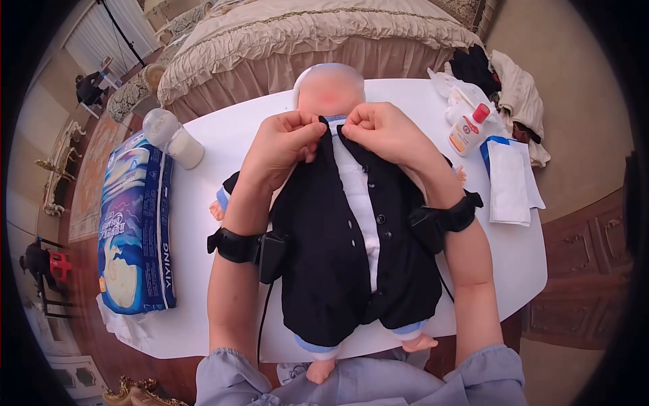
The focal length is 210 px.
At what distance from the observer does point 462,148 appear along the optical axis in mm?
338

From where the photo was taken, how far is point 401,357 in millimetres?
321

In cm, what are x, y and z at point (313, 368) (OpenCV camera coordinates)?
(-1.6, 24.1, 23.4)

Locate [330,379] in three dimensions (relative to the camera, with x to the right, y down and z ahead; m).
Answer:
(0.008, 0.261, 0.227)

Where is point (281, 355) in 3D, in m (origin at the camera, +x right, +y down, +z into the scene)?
(-0.070, 0.247, 0.266)

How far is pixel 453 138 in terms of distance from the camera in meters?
0.345

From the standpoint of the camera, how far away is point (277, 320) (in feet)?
0.881

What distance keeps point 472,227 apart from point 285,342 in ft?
1.035

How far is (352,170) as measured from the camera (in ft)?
0.810

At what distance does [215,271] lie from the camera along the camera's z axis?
0.749 feet

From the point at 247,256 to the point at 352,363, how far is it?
0.854 ft

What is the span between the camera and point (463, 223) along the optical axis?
207 millimetres

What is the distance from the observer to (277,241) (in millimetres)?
218

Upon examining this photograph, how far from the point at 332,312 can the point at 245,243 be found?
0.131 metres

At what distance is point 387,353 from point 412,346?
0.459 feet

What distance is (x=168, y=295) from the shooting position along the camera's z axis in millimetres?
269

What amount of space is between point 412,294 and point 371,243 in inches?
3.41
